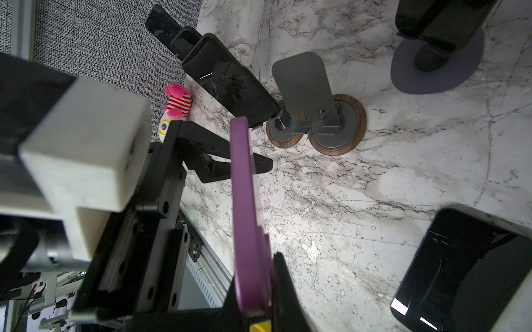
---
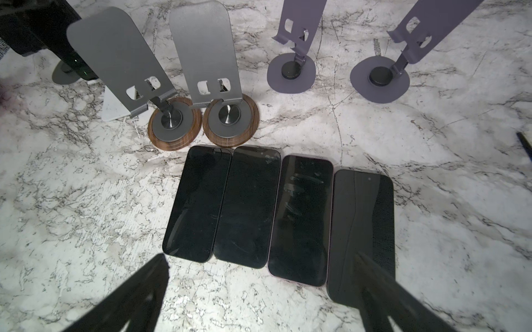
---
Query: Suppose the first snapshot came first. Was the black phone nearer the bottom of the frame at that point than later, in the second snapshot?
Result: No.
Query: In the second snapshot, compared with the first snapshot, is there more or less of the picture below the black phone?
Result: Less.
